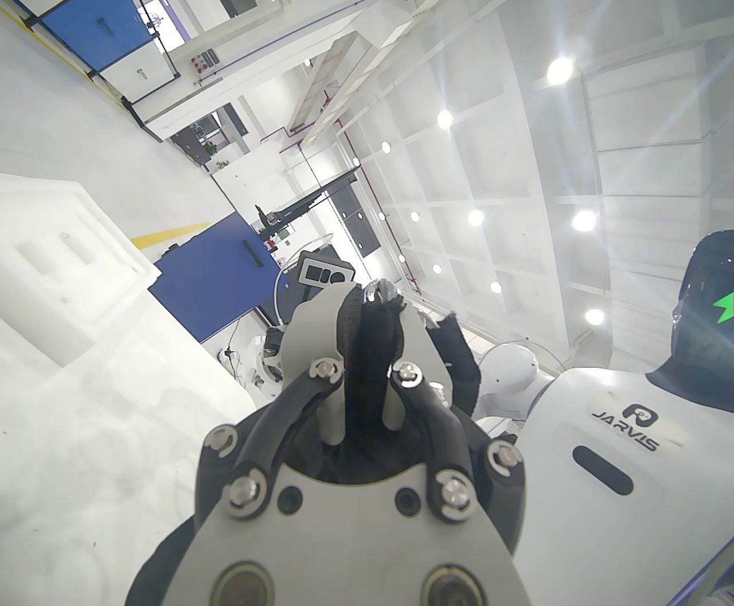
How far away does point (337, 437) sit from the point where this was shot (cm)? Looks like 10cm.
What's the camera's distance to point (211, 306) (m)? 1.21m from the camera.
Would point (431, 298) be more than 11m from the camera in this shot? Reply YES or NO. NO
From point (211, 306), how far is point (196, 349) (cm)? About 72cm, straight-line.
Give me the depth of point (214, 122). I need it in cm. Around 557cm.
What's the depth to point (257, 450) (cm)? I'd say 7cm.
